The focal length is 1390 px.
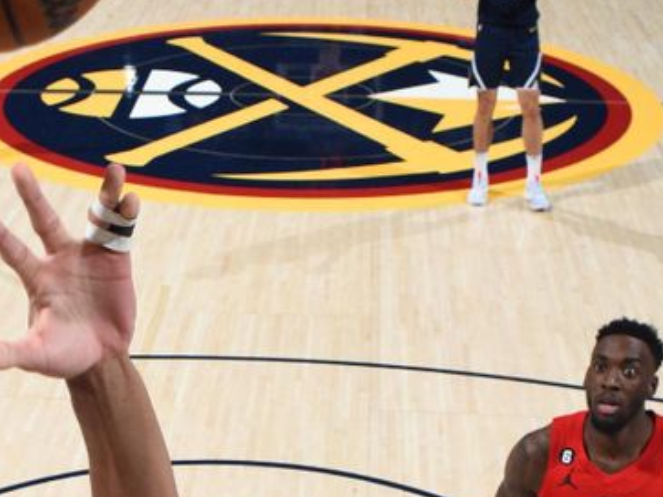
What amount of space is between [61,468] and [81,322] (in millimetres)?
3788

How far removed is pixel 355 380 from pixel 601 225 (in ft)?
7.95

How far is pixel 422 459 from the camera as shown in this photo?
5.75 m

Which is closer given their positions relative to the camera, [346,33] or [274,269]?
[274,269]

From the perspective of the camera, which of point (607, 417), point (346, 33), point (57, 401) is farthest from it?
point (346, 33)

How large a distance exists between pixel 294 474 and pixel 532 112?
328cm

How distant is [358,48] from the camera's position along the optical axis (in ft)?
37.5

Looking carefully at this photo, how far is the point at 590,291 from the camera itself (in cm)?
734

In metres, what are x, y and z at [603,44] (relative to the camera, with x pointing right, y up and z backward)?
(2.17, 1.63, -11.69)

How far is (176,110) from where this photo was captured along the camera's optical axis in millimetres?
9895

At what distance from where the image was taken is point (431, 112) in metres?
9.96

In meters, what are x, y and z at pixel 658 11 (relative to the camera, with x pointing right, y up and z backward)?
(2.83, 2.05, -12.74)

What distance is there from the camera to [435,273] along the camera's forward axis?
752 cm

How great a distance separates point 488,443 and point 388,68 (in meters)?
5.48

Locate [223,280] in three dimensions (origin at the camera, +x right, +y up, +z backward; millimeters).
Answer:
(-566, -167, -7331)

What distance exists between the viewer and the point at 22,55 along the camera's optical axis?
36.7ft

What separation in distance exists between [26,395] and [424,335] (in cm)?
196

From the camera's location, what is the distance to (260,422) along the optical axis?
597cm

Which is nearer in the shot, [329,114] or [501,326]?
[501,326]

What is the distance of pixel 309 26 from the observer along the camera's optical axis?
12.1m

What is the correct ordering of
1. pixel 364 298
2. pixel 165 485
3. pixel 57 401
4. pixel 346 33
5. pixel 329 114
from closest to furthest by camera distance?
pixel 165 485
pixel 57 401
pixel 364 298
pixel 329 114
pixel 346 33

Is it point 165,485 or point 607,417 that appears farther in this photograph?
point 607,417

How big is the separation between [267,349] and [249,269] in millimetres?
944
